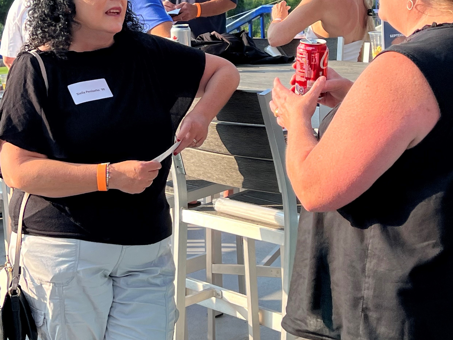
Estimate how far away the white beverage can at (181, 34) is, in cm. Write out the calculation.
Endpoints: (185, 23), (185, 45)
Physical span: about 9.3 cm
Span in the image = 45 - 23 = 22 px
Focal length: about 640 px
Distance = focal length * physical span / span in the image = 640 * 9.3 / 22 = 270.5 cm
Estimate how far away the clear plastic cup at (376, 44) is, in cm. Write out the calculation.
Endpoints: (369, 31), (374, 58)
Physical span: about 12.6 cm
Span in the image = sqrt((374 - 369)^2 + (58 - 31)^2) = 27 px
Distance = focal length * physical span / span in the image = 640 * 12.6 / 27 = 298.7 cm
